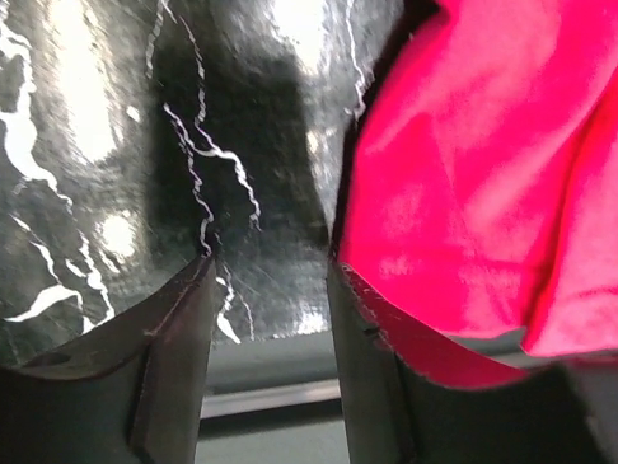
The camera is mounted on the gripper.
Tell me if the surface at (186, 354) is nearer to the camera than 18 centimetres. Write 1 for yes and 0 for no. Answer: 1
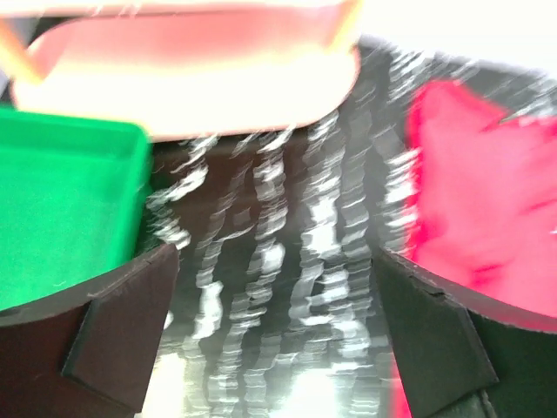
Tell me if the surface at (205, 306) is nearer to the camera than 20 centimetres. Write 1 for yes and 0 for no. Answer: 0
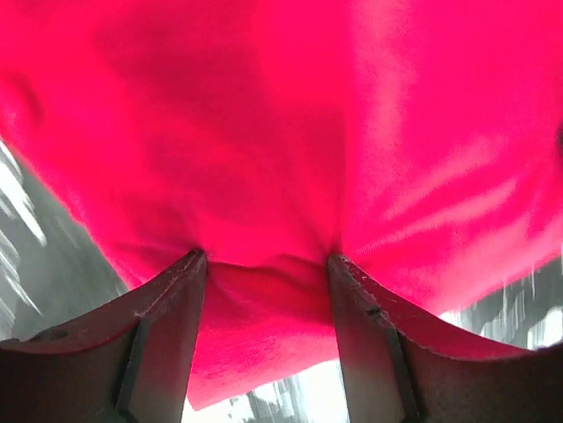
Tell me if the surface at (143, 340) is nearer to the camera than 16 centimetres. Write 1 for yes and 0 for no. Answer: 1
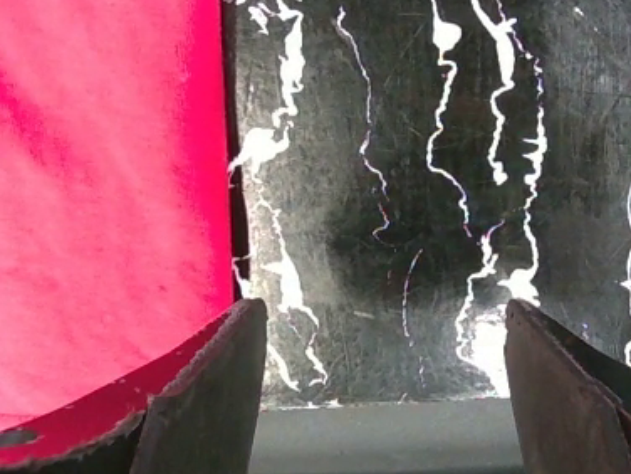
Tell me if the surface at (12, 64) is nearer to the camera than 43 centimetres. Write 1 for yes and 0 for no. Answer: 1
